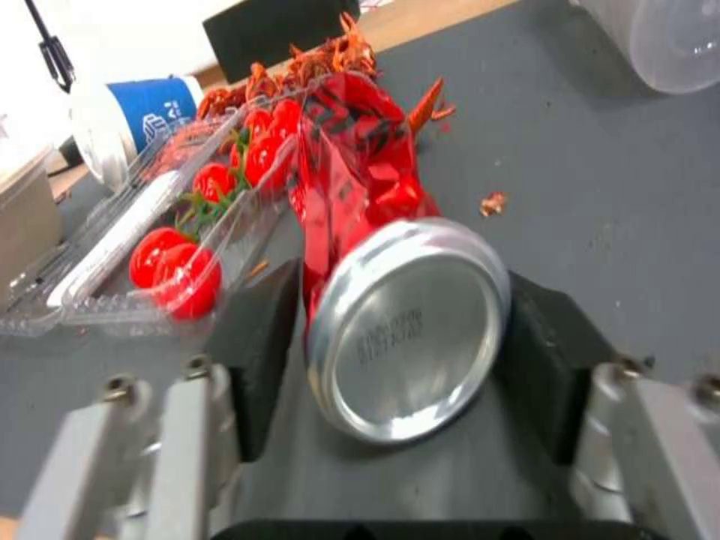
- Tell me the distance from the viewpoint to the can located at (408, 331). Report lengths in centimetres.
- approx. 9.1 centimetres
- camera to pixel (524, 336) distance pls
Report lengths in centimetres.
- approx. 9.3 centimetres
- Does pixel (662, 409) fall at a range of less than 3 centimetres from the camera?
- nope
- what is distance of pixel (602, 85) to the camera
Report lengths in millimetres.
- approx. 204 millimetres
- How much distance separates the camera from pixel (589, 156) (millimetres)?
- approx. 168 millimetres
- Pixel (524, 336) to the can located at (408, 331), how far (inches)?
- approx. 1.2 inches
